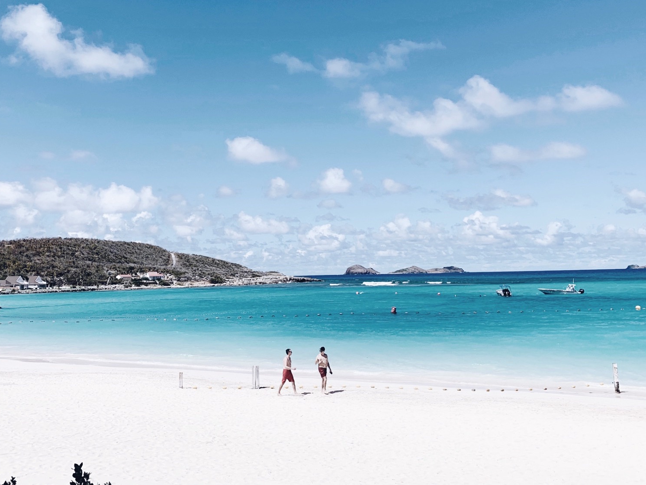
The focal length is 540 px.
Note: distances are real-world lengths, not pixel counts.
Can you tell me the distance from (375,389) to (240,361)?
424 inches

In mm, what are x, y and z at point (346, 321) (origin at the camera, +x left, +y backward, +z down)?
(-2290, -54067, 7848)

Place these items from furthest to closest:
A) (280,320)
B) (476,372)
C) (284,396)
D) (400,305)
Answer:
(400,305) → (280,320) → (476,372) → (284,396)

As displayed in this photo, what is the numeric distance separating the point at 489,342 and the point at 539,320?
61.2 ft

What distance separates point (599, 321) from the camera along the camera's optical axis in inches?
1962

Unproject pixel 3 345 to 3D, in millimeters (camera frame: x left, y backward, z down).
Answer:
(22293, -37197, 7168)

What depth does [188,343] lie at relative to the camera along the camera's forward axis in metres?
37.7

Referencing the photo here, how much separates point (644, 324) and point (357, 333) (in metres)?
24.3

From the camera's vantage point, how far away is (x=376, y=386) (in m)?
21.7

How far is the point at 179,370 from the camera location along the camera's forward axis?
26.3 meters

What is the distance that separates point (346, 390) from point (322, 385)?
1.49 m

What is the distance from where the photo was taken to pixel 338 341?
37.8 meters

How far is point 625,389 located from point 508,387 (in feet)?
14.4

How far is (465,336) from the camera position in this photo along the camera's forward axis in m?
39.6

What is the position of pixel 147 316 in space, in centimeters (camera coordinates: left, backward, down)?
(2038, -6227, 859)

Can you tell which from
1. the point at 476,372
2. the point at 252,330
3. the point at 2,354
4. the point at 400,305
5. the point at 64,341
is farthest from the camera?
the point at 400,305

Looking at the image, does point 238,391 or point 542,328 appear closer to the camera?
point 238,391

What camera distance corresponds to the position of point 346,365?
2780cm

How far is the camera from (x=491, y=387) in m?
21.7

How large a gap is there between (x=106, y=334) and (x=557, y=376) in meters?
34.5

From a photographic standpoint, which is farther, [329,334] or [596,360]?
[329,334]

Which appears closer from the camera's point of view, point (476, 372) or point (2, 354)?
point (476, 372)

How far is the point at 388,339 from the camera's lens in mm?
38507
